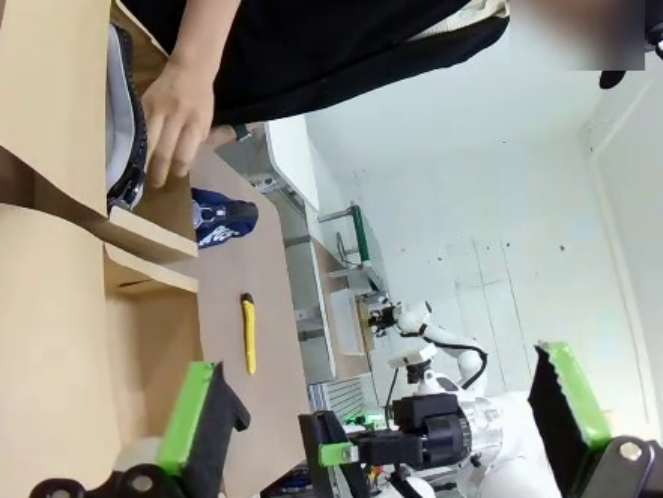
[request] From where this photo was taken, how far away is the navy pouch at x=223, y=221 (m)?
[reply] about 0.830 m
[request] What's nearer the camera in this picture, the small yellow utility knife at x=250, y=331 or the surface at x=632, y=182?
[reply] the small yellow utility knife at x=250, y=331
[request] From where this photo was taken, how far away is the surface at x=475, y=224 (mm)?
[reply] about 3739 mm
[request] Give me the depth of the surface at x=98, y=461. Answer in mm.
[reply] about 342 mm
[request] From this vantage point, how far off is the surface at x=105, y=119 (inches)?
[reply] about 18.1 in
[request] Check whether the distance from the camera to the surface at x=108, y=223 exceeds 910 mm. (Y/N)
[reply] N
